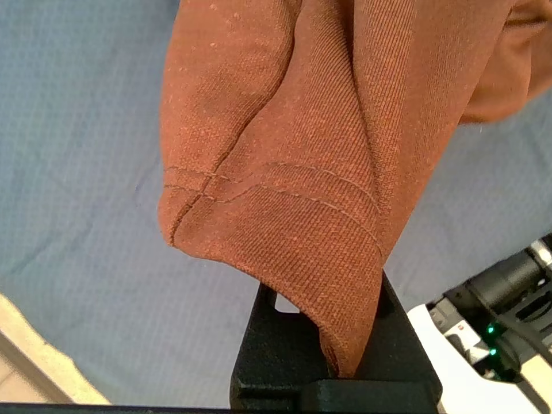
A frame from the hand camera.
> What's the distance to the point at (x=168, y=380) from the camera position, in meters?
approximately 0.347 meters
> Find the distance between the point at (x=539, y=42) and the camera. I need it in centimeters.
approximately 21.2 centimeters
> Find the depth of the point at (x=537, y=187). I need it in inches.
approximately 11.3 inches
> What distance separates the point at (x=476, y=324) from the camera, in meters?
approximately 0.653 meters
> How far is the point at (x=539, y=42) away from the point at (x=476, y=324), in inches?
approximately 22.6 inches
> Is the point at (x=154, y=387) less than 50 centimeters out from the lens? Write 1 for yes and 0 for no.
1
